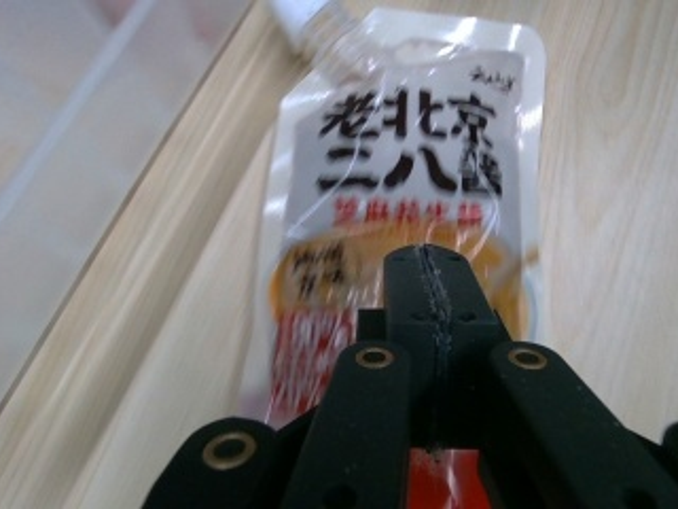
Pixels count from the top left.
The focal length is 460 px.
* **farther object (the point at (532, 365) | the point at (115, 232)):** point at (115, 232)
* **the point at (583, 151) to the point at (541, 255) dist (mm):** 44
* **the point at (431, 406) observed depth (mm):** 74
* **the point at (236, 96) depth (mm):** 170
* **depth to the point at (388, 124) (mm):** 146
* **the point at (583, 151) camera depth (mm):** 159
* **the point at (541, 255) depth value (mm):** 150
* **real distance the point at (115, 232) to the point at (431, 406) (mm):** 126
